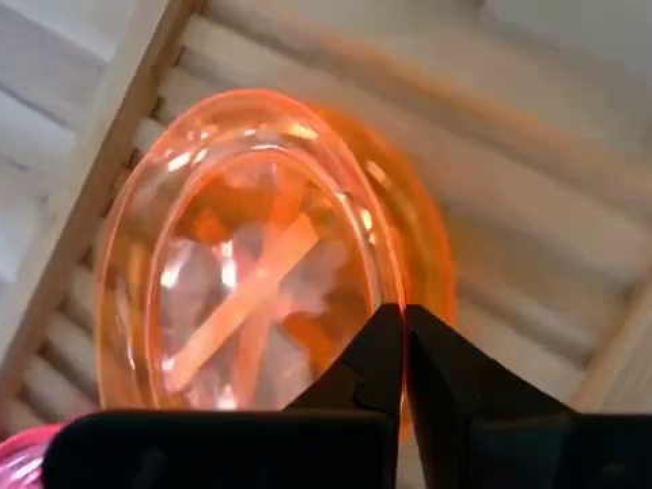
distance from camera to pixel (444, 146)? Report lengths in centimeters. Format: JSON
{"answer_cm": 17.3}
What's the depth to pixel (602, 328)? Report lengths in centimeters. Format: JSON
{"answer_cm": 14.5}
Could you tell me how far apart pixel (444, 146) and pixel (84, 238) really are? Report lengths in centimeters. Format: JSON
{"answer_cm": 18.4}
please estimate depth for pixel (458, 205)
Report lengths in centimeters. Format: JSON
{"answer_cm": 16.9}
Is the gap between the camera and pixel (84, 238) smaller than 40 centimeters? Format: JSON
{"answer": true}
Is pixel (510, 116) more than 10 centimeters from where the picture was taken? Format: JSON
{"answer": true}
